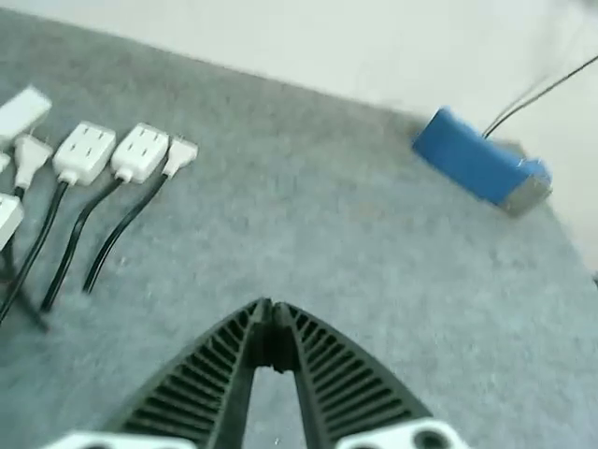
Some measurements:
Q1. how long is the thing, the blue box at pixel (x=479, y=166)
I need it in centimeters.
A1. 15.6 cm.

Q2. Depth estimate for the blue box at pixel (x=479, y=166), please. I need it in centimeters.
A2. 48.0 cm.

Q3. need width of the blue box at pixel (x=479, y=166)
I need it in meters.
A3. 0.060 m.

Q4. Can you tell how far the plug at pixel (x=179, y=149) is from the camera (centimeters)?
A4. 36.7 cm.

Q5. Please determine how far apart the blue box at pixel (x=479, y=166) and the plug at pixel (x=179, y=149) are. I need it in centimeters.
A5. 32.7 cm.

